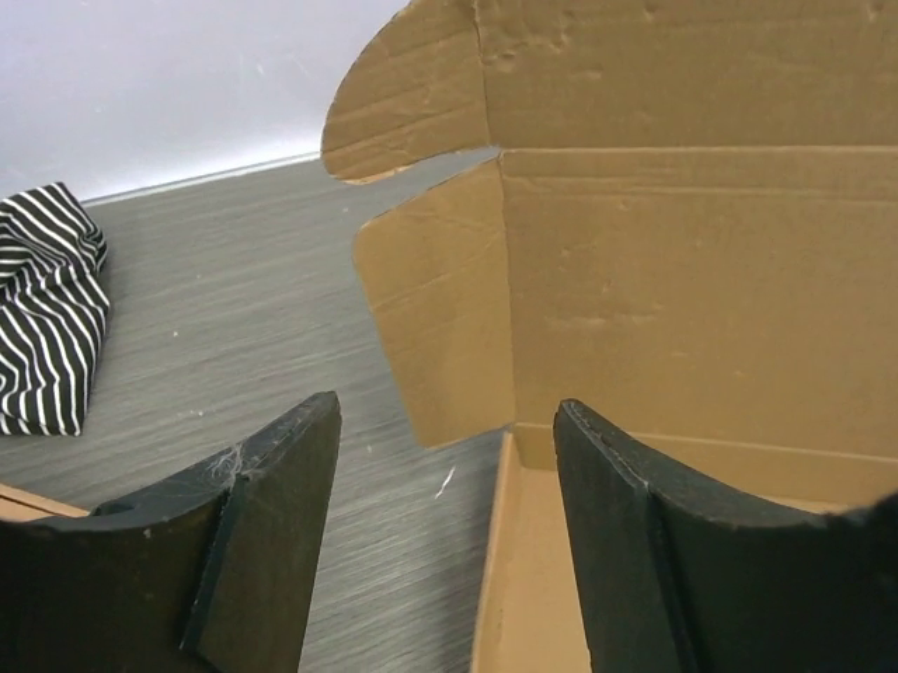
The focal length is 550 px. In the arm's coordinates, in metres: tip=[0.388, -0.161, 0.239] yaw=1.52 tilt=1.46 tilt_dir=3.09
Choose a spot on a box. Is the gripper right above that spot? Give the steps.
Box: at (668, 255)
Spot straight below the gripper: (425, 564)
Gap right in the image ≈ 0.086 m
Gap up in the image ≈ 0.074 m
Image right, in the arm's axes = (cos(yaw), sin(yaw)) = (cos(1.52), sin(1.52)) = (0.051, 0.999)
Image up, in the arm's axes = (-sin(yaw), cos(yaw)) = (-0.999, 0.051)
Move = gap right × image right + gap up × image up = 0.086 × (0.051, 0.999) + 0.074 × (-0.999, 0.051) = (-0.070, 0.090) m
Target = tip + move = (0.388, -0.161) + (-0.070, 0.090) = (0.318, -0.071) m
Distance to move = √((-0.070)² + 0.090²) = 0.114 m
Lined up (within 0.02 m)? 0.114 ≥ 0.02, so no
